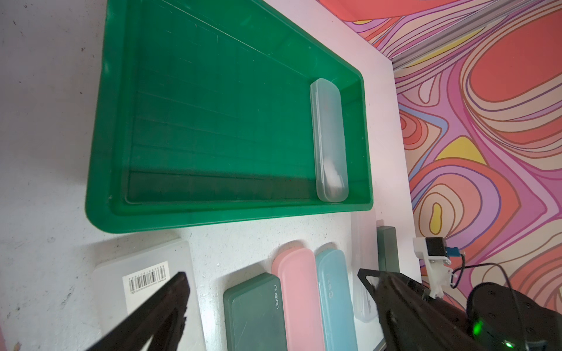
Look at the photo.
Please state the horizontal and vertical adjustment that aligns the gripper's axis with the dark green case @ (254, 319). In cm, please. Move 3.1 centimetres to the left and 15.7 centimetres down.
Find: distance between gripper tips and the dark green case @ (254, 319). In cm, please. I estimate 17.4 centimetres.
